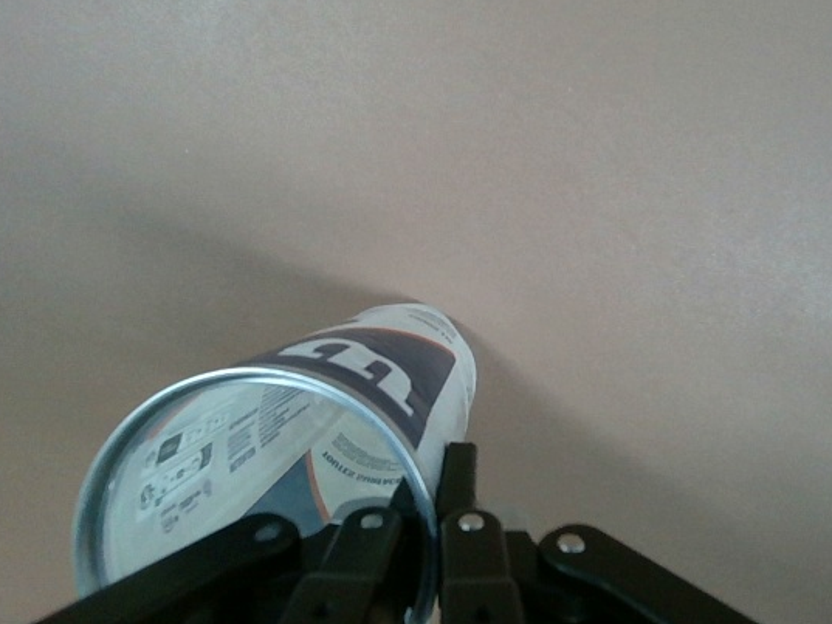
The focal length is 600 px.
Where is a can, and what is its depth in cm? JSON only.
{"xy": [309, 431], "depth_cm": 21.8}
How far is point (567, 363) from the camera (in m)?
0.320
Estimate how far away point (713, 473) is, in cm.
32.2
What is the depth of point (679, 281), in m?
0.316
